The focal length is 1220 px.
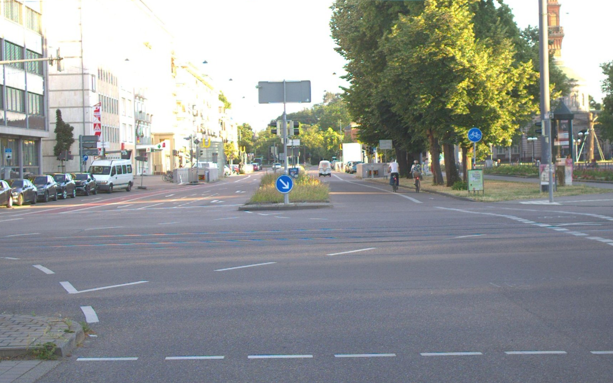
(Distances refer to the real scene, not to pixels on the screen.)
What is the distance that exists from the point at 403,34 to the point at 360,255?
4509cm

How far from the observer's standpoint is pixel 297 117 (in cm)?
4611

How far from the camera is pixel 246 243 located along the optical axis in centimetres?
2330

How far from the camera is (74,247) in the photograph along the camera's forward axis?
76.2 ft

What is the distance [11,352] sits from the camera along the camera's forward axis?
389 inches

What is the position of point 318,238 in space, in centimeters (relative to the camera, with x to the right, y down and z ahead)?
(25, 91, 2417)

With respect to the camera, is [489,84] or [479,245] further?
[489,84]

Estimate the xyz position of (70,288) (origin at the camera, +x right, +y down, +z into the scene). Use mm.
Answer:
(-3048, 1242, 15750)

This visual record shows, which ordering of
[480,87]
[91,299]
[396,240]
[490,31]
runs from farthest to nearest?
[490,31]
[480,87]
[396,240]
[91,299]

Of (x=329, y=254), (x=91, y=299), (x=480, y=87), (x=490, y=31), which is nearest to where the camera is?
(x=91, y=299)

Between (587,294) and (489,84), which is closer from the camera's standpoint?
(587,294)

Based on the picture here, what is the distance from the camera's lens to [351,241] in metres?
22.9

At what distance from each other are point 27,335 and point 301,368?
2758 millimetres

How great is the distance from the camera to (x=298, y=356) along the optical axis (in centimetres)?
1021

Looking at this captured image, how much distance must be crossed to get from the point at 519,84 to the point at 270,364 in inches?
2006

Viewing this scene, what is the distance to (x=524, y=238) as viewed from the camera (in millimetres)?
22574

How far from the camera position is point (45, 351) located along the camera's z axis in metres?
9.86

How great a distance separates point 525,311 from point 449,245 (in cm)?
859

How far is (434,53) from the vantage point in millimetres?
58725

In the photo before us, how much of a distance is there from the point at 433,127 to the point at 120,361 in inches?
2542

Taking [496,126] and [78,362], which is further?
[496,126]

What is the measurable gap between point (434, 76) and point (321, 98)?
1537 cm

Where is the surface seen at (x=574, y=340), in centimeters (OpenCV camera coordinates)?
(240, 133, 1092)
